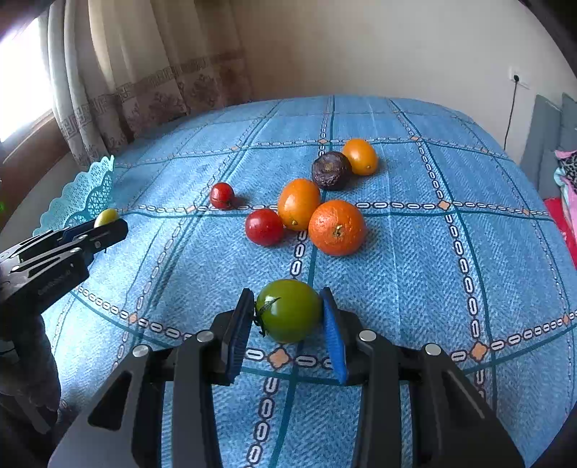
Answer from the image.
Q1. Give me the range from the camera to the spot at pixel <297, 46>. [inches]
A1. 30.4 inches.

Q2. Give me the range from the camera to the spot at pixel <214, 374>. [inches]
A2. 2.5 inches.

Q3. Give me the range from the camera to the spot at pixel <369, 90>. [inches]
A3. 34.0 inches.

Q4. Give me the range from the camera to the spot at pixel <147, 84>. [inches]
A4. 17.9 inches.

Q5. Give me the range from the camera to the spot at pixel <272, 317>. [inches]
A5. 3.9 inches.

Q6. Give me the range from the camera to the spot at pixel <234, 318>. [inches]
A6. 3.4 inches.

Q7. What's the distance to the spot at pixel <371, 113> from the camera position, in inches?
A7. 12.7 inches.

Q8. Give the 3D distance separating the spot at pixel <272, 317> and the spot at pixel <297, 46>. [inches]
A8. 46.0 inches.

